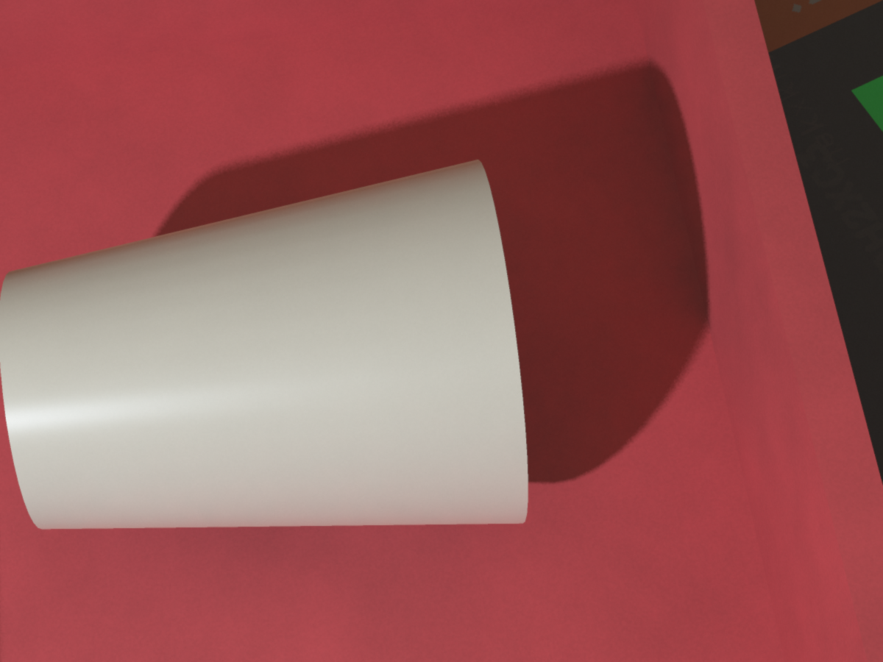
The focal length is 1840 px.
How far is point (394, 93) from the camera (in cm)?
51.6
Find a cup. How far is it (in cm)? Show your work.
Position in the image: (276, 369)
Edges: (240, 216), (279, 526)
Span in pixels = sqrt((279 - 240)**2 + (526 - 216)**2) = 312 px
True span ~ 7.1 cm
Depth = focal length * true span / span in pixels = 1840 * 7.1 / 312 = 41.9 cm
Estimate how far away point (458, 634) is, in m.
0.444
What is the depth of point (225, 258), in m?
0.404
